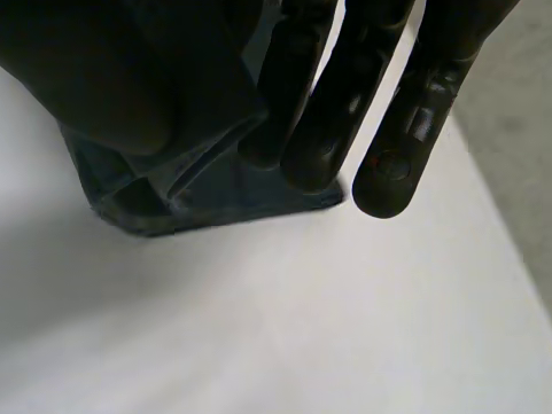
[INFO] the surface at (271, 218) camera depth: 479 millimeters.
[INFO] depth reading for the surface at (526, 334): 685 millimeters.
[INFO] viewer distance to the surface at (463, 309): 618 millimeters.
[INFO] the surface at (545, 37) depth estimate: 653 millimeters.
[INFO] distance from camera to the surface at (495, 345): 635 millimeters.
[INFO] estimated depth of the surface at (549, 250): 713 millimeters.
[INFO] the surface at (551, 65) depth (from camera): 657 millimeters.
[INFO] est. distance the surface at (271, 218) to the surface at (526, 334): 459 millimeters.
